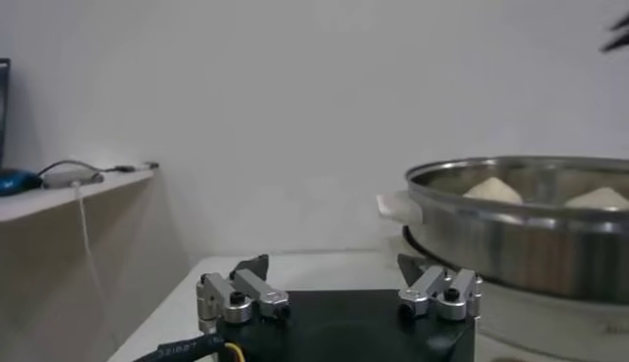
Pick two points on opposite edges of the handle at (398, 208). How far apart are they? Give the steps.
Physical size ≈ 4.5 cm
Opposite edges: (378, 208), (420, 208)
Size in pixels = 420 − 378 = 42 px
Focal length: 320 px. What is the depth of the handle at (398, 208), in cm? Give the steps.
Distance from the camera = focal length × physical size ÷ size in pixels = 320 × 4.5 ÷ 42 = 34.3 cm
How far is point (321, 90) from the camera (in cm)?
66.5
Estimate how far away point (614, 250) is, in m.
0.23
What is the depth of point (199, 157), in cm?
71.5
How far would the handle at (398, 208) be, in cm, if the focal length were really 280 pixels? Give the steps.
Distance from the camera = focal length × physical size ÷ size in pixels = 280 × 4.5 ÷ 42 = 30.0 cm
